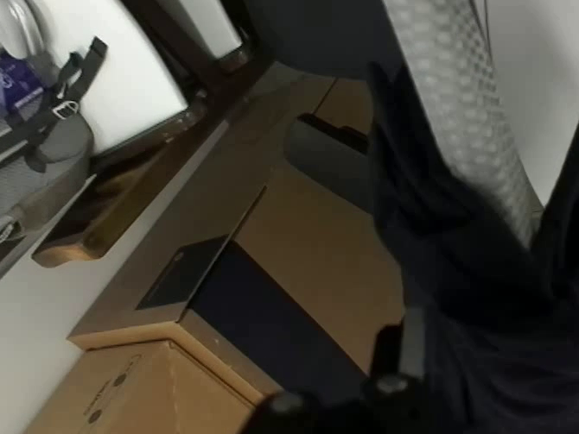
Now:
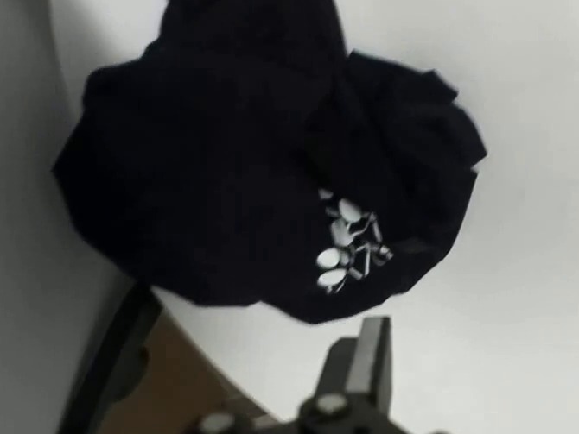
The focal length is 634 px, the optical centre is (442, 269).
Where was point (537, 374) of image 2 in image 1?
out of view
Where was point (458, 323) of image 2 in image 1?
out of view
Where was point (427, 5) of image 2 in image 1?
out of view
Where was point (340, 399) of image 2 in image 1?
on the gripper
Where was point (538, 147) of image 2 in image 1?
out of view
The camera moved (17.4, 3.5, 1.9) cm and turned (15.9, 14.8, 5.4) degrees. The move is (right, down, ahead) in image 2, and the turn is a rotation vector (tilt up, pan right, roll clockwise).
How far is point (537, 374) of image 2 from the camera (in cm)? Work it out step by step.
Match in image 1: out of view, so can't triangulate
Depth by eye ≈ 57.6 cm
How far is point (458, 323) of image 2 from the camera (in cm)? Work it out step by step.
Match in image 1: out of view, so can't triangulate
Depth by eye ≈ 55.2 cm
